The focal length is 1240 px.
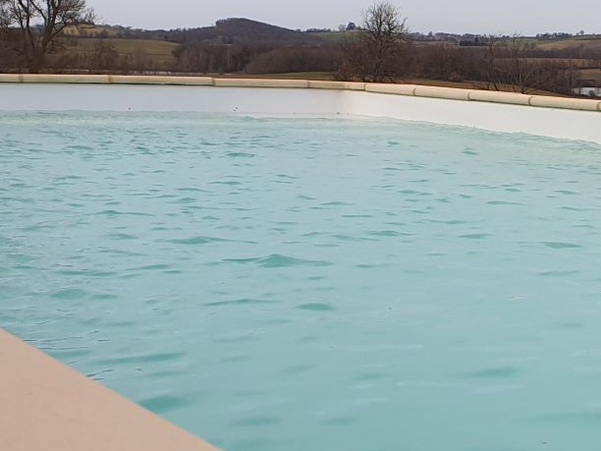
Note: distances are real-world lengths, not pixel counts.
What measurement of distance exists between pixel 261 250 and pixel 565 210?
5.75 feet

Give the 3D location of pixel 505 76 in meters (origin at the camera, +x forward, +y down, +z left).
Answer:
(15.44, -1.87, -2.54)

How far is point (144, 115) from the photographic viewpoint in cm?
1411

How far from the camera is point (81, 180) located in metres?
7.88

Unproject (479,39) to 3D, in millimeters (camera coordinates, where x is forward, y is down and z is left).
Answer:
(16777, -2504, -2412)

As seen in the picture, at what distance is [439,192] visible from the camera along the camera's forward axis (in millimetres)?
7184

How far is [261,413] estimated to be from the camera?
3.01 meters

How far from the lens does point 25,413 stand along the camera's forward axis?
5.58 ft

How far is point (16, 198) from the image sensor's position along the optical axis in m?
7.01

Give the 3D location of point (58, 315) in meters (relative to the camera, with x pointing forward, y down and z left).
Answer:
(4.10, 0.29, 0.73)

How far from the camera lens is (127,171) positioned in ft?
27.7

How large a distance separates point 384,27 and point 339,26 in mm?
1001

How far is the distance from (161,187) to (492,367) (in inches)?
177

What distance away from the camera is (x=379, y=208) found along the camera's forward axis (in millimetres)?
6509

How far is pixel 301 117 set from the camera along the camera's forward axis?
14.0m
